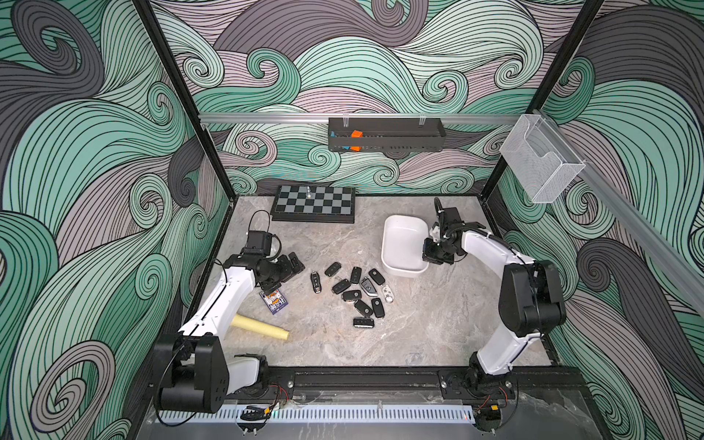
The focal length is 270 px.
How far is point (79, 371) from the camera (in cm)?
55.9
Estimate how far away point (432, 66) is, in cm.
85.4
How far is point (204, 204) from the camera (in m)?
1.063
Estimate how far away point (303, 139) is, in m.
1.064
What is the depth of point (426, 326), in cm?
86.1
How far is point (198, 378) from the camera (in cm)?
40.4
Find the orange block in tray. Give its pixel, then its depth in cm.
(355, 133), 88.4 cm
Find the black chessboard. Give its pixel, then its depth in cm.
(325, 204), 115.5 cm
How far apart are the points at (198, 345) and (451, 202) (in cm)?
110.1
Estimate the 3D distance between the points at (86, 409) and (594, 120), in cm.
142.5
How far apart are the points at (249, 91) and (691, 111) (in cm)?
111.2
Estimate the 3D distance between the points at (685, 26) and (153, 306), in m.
1.425
